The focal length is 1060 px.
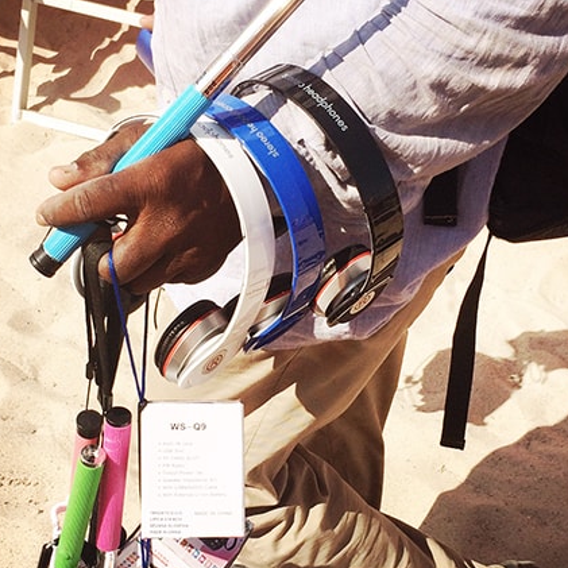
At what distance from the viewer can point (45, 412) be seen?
267 centimetres

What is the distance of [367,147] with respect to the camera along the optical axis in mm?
1197

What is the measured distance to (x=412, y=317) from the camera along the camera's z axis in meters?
1.71

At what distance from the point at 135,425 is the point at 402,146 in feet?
5.23

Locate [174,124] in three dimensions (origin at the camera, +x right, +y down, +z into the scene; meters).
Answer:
(-0.12, -0.17, 1.17)

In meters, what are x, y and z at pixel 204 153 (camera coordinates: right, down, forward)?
(-0.09, -0.14, 1.16)

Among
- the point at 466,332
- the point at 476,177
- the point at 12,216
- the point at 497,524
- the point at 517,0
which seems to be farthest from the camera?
the point at 12,216

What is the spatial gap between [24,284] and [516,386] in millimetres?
1419

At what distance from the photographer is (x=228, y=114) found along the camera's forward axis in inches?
46.7

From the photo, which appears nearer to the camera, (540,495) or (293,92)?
(293,92)

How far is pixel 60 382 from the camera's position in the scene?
2.77 meters

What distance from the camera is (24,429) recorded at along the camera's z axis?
263cm

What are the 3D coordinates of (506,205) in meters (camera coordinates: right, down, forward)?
(0.31, -0.11, 1.52)

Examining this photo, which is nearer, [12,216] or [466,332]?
[466,332]

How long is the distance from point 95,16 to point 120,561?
283 centimetres

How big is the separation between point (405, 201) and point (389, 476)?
1.50 meters

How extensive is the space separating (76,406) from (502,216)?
152cm

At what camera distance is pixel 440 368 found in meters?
2.98

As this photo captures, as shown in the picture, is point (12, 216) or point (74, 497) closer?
point (74, 497)

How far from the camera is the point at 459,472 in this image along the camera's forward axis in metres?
2.72

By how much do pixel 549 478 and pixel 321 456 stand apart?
968 millimetres

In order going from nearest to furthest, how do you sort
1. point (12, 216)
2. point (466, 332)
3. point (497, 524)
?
point (466, 332) < point (497, 524) < point (12, 216)

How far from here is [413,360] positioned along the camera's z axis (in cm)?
301
